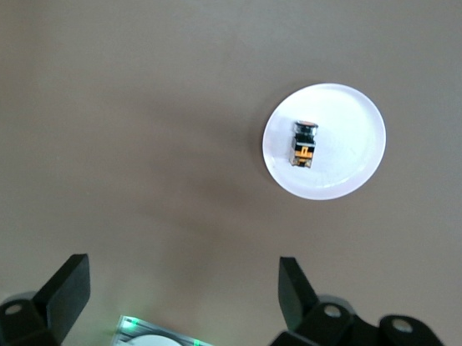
> From this vantage point, how far off is the white plate near (350, 139)?
1. 866 mm 2. 291 mm 3. 169 mm 4. 502 mm
4
> how much sideways and how much vertical for the gripper to target the white plate near (350, 139)
1. right 235 mm, down 32 mm 2. left 235 mm, down 32 mm 3. right 235 mm, up 32 mm 4. left 235 mm, up 32 mm
3
